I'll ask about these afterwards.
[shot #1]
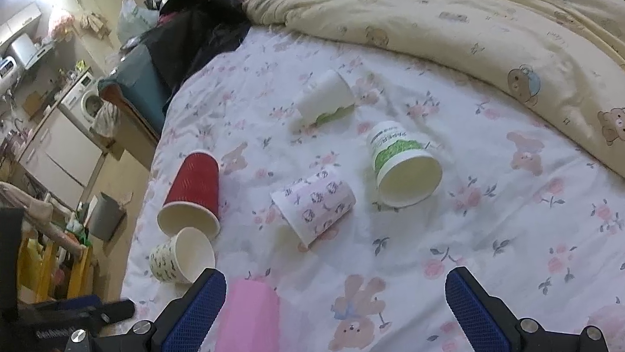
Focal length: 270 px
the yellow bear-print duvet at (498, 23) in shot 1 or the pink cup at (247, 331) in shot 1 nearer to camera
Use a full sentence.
In the depth comparison of the yellow bear-print duvet at (498, 23) in shot 1 and the pink cup at (247, 331) in shot 1, the closer one is the pink cup.
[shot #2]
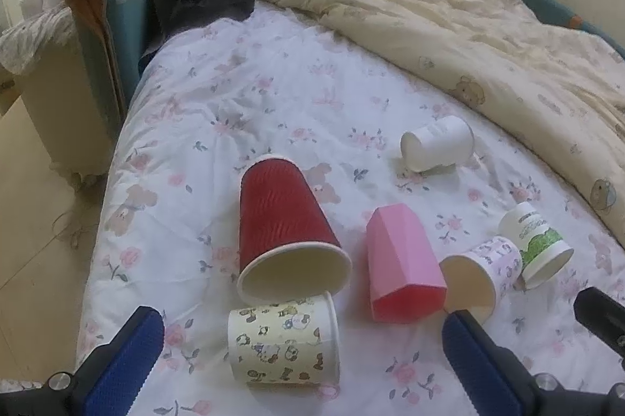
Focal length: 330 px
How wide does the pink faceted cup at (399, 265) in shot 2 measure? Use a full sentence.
The real-world width of the pink faceted cup at (399, 265) in shot 2 is close to 5.8 centimetres.
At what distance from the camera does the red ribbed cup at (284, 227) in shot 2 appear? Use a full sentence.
The red ribbed cup at (284, 227) in shot 2 has a depth from the camera of 23.2 centimetres.
